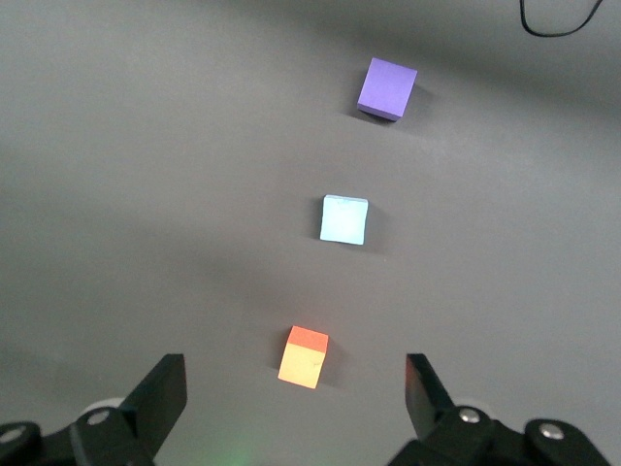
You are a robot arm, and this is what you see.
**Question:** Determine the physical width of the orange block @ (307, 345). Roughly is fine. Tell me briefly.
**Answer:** The breadth of the orange block @ (307, 345) is about 6 centimetres.

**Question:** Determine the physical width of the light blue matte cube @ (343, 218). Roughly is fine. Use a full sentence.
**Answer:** The breadth of the light blue matte cube @ (343, 218) is about 6 centimetres.

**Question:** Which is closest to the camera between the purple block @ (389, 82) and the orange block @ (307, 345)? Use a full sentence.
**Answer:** Comparing the purple block @ (389, 82) and the orange block @ (307, 345), the smaller distance from the camera belongs to the purple block.

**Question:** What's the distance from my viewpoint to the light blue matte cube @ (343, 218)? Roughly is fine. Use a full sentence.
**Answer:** Measured from the camera, the light blue matte cube @ (343, 218) is 54 centimetres away.

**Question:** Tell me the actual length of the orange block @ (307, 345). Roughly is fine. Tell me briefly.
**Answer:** Along its longest axis, the orange block @ (307, 345) measures 8 centimetres.

